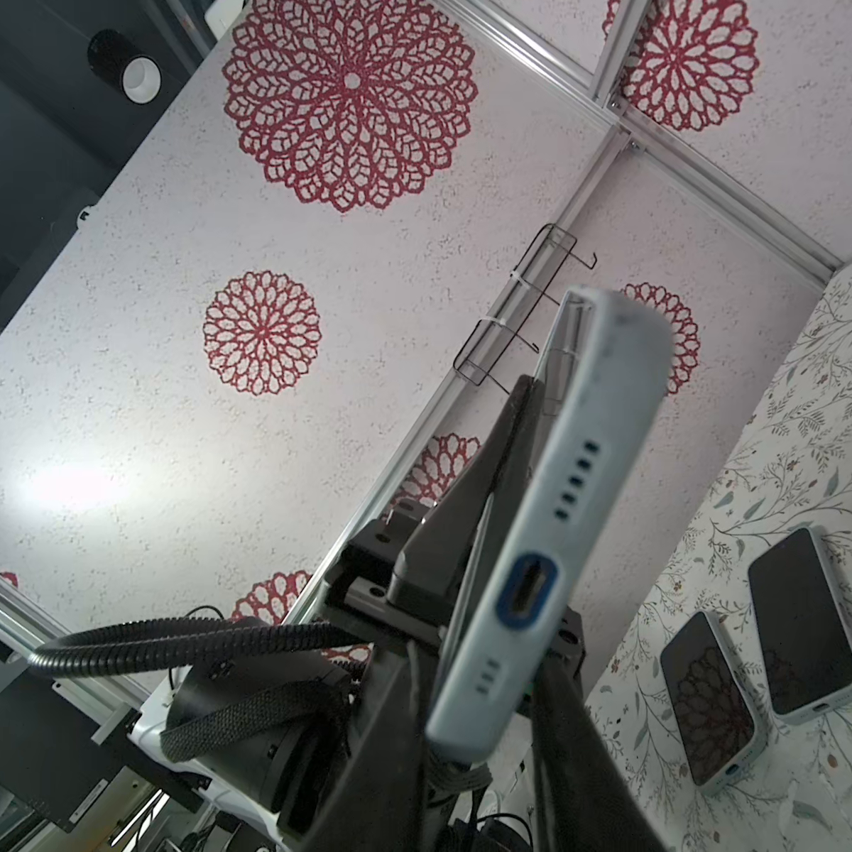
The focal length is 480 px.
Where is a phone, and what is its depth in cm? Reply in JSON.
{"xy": [816, 661], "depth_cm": 33.8}
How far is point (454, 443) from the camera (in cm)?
68.5
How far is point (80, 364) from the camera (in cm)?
67.3
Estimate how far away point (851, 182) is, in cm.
60.0
